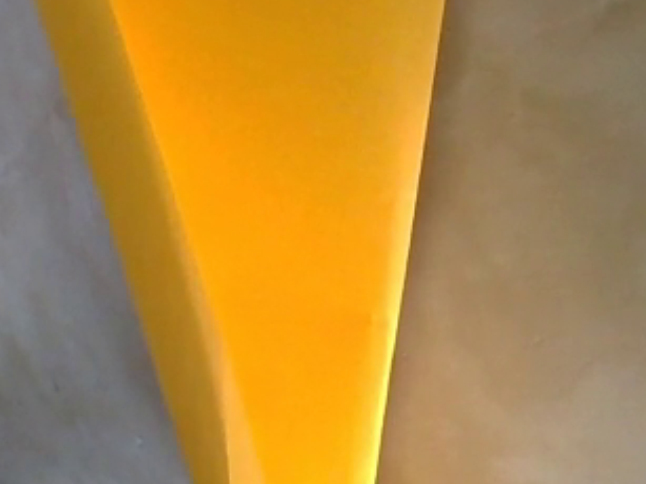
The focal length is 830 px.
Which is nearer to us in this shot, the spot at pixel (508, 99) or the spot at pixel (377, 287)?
Looks like the spot at pixel (508, 99).
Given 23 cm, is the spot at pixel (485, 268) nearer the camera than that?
yes
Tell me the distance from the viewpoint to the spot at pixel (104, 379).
25.6 cm from the camera.
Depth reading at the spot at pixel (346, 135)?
14.0 cm.
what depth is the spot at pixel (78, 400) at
27.8 cm or so.
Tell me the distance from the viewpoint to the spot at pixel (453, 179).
Maybe 13.5 cm.
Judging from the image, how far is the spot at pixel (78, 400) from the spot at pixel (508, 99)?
Roughly 20.4 cm in a straight line.
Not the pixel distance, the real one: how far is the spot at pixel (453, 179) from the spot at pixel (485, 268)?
My estimate is 1.5 cm.
